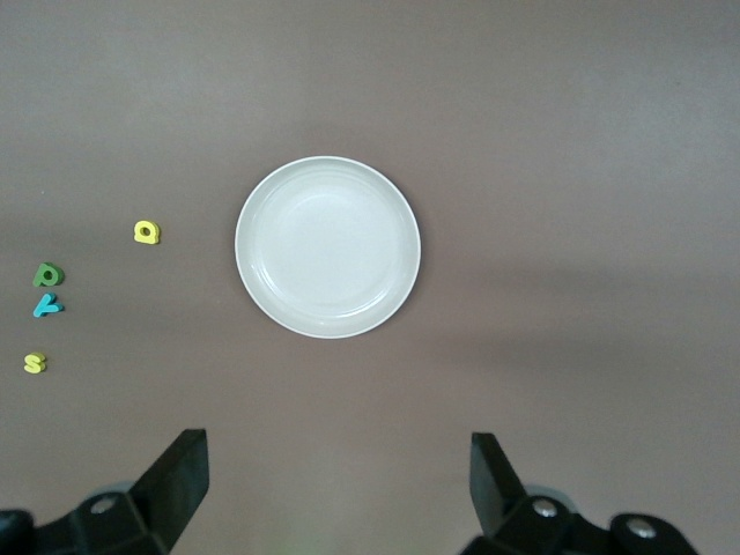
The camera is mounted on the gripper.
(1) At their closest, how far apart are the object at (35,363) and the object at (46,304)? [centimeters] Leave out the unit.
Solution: 5.1
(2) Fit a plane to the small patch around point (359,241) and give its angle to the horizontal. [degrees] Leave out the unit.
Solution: 1
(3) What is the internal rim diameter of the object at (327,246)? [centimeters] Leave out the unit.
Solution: 18.9
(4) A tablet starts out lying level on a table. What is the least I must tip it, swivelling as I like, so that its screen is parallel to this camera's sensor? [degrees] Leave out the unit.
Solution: 14
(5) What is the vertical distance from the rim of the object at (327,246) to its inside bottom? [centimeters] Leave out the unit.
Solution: 1.9
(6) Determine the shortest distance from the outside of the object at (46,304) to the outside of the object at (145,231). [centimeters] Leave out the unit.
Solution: 12.8
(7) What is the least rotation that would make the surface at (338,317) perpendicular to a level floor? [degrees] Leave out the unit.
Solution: 66
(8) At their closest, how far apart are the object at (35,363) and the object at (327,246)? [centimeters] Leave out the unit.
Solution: 28.2
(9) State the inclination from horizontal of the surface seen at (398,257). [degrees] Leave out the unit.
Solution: 26
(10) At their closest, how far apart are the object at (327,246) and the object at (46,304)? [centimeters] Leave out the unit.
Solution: 22.8
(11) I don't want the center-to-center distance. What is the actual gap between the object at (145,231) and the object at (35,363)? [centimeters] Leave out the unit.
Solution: 20.1
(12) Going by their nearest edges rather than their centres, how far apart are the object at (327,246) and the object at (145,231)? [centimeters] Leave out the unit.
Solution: 9.3
